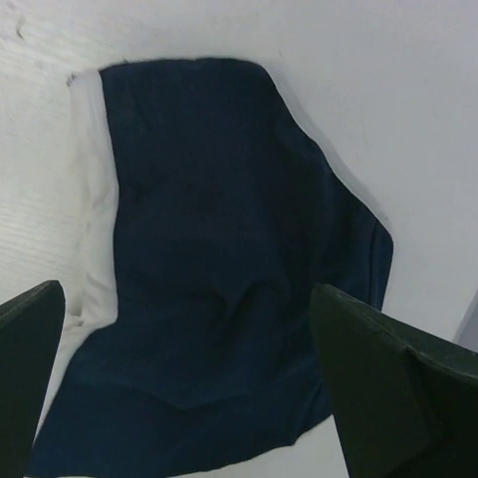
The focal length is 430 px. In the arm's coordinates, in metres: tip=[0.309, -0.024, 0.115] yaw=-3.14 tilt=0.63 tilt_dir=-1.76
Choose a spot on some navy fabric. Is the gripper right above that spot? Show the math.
Navy fabric: pixel (192, 392)
Spot straight below the gripper: (163, 226)
Gap right in the image ≈ 0.017 m
Gap up in the image ≈ -0.106 m
Image right, in the arm's axes = (cos(yaw), sin(yaw)) = (cos(-3.14), sin(-3.14)) = (-1.000, -0.002)
Image up, in the arm's axes = (-sin(yaw), cos(yaw)) = (0.002, -1.000)
Move = gap right · image right + gap up · image up = 0.017 · (-1.000, -0.002) + (-0.106) · (0.002, -1.000) = (-0.017, 0.106) m
Goal = tip + move = (0.309, -0.024) + (-0.017, 0.106) = (0.292, 0.082) m
Distance to move = √((-0.017)² + 0.106²) = 0.107 m
Lined up (within 0.02 m)? 0.107 ≥ 0.02, so no
